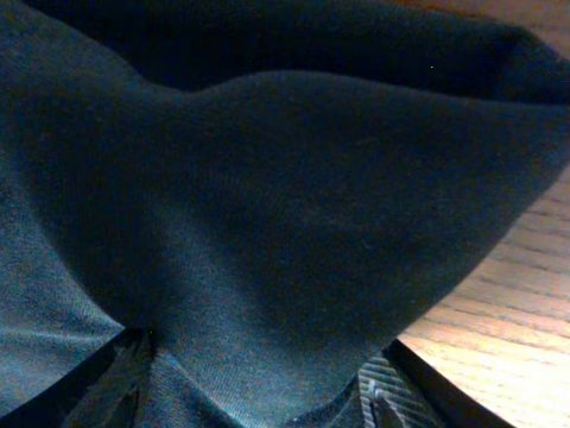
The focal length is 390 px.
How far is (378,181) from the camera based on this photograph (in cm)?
7.0

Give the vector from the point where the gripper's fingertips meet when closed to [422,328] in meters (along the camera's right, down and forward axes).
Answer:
(0.041, -0.007, 0.001)

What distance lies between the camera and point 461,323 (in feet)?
0.304

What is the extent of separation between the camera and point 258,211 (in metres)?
0.075

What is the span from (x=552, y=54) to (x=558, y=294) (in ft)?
0.164

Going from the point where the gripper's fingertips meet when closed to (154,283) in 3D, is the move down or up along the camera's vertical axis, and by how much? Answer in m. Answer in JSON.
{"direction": "up", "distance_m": 0.019}

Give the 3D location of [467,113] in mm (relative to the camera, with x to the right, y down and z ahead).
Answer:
(29, -16, 65)

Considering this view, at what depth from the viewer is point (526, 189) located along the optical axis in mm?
72

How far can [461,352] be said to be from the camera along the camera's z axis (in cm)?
9.8

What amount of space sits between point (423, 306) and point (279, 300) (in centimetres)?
3.1

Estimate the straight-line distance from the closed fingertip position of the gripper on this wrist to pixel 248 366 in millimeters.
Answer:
6

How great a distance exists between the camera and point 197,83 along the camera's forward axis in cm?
7.1

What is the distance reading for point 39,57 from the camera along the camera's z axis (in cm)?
6.7

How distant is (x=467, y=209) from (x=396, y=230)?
0.042 ft

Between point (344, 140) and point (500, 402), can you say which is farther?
point (500, 402)

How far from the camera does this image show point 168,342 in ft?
0.298

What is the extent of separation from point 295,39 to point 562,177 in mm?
52

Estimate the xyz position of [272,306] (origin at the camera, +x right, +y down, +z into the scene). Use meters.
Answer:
(-0.003, 0.019, 0.081)

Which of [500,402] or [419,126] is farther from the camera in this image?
[500,402]

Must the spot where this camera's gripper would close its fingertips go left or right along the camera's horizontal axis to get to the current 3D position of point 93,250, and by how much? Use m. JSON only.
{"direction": "left", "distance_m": 0.036}

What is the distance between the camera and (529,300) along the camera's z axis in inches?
3.41

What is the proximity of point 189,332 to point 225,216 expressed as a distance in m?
0.032

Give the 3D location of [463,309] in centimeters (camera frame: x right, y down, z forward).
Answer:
(4.0, 2.2, 9.0)

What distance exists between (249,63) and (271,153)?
1.7cm
